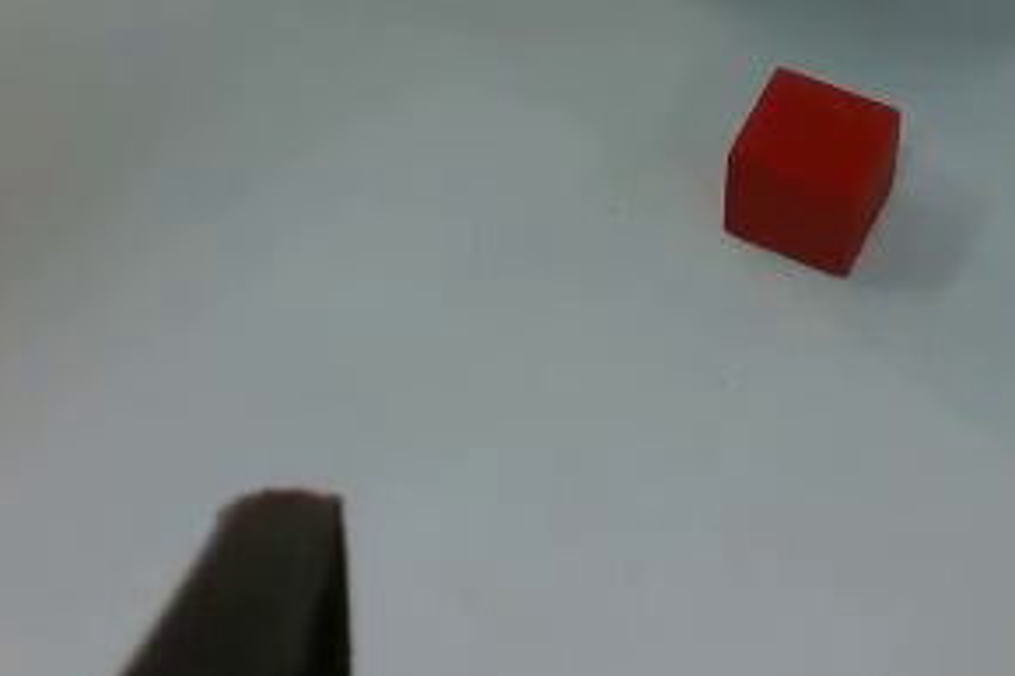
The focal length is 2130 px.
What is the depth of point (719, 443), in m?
0.442
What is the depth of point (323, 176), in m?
0.496
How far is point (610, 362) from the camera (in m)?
0.456
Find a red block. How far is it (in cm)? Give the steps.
Position in the image: (817, 148)
Endpoints: (780, 249), (841, 89)
Size in the image = √((841 − 780)² + (249 − 89)²) = 171 px
True size ≈ 3.7 cm
Distance from the camera = focal length × true size / size in the image = 2130 × 3.7 / 171 = 46.1 cm
